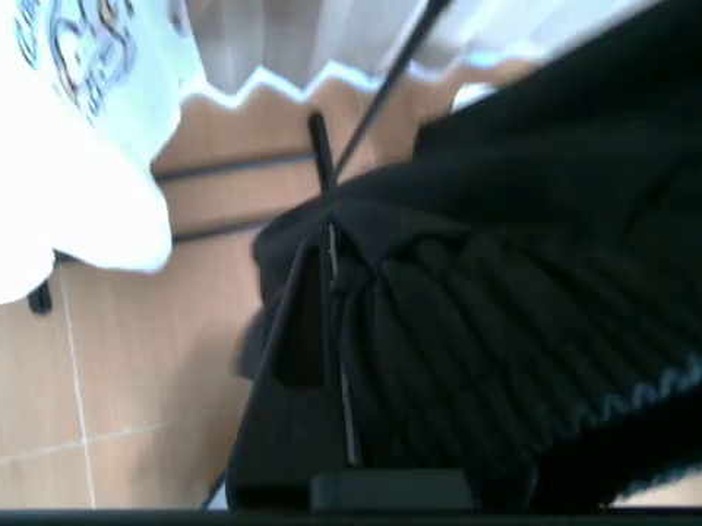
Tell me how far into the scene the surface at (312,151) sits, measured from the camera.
1.289 metres.
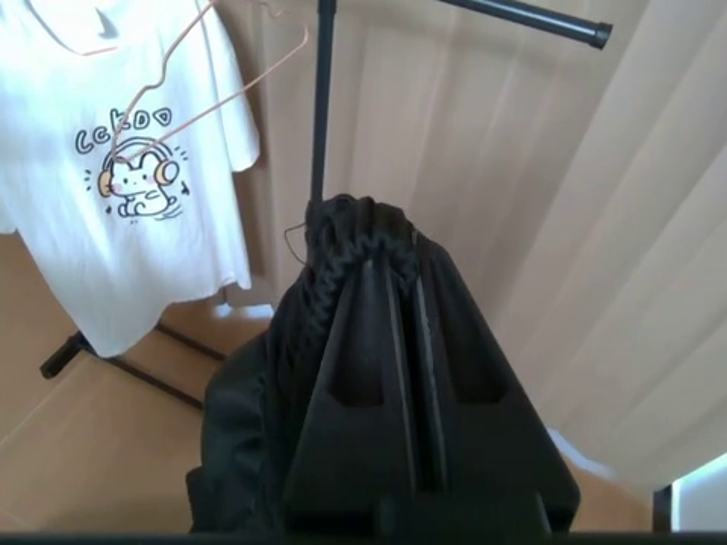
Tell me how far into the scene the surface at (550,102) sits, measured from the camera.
0.817 metres.
